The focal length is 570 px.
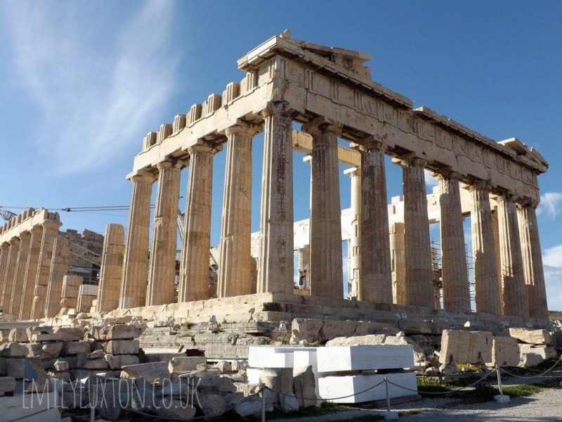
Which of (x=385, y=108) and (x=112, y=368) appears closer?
(x=112, y=368)

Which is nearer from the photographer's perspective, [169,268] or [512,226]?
[169,268]

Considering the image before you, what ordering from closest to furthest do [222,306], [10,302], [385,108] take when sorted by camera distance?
[222,306] → [385,108] → [10,302]

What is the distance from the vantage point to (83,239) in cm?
4572

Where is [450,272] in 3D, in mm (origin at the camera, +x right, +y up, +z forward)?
(8003, -2900, 27000)

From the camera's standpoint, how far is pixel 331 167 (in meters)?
22.0

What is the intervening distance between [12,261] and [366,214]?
31373 millimetres

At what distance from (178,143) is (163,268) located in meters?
5.73

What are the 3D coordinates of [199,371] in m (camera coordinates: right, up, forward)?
(-1.68, -3.30, 11.82)

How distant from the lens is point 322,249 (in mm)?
21094

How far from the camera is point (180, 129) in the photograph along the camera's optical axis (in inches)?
1034

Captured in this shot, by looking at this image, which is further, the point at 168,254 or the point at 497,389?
the point at 168,254

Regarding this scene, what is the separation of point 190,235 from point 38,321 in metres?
13.5

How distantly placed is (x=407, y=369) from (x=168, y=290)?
15.3 metres

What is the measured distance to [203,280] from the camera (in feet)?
77.2

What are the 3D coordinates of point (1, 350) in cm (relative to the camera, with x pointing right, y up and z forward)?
(-442, -221, 905)

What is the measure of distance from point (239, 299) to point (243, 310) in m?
0.91

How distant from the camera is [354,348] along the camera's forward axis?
10383 mm

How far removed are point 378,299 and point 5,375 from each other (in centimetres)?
1551

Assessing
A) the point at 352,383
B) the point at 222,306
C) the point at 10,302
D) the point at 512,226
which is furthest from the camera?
the point at 10,302

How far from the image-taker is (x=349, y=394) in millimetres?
10133

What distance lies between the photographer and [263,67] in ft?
70.6

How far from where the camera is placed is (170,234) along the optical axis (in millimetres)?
26406
